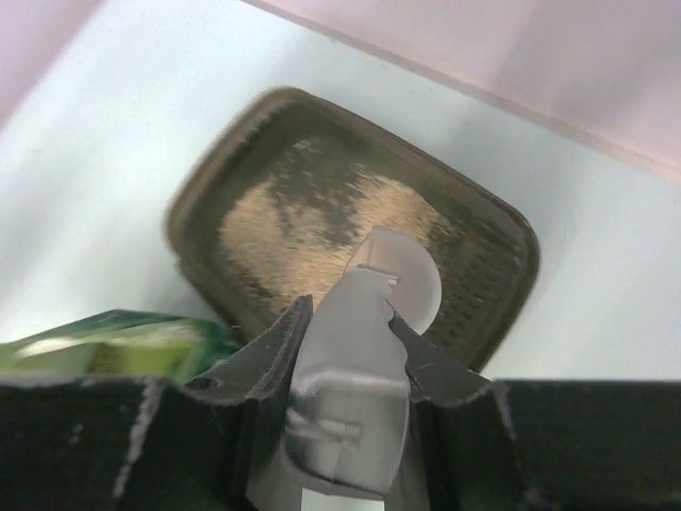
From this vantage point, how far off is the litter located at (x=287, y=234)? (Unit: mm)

~511 millimetres

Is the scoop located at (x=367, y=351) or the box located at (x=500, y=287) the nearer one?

the scoop

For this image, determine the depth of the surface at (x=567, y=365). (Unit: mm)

~403 millimetres

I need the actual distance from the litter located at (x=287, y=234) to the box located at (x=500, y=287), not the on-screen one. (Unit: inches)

~10.2 inches

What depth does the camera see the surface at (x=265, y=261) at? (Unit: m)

~0.509 metres

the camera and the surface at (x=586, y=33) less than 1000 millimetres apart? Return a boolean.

true

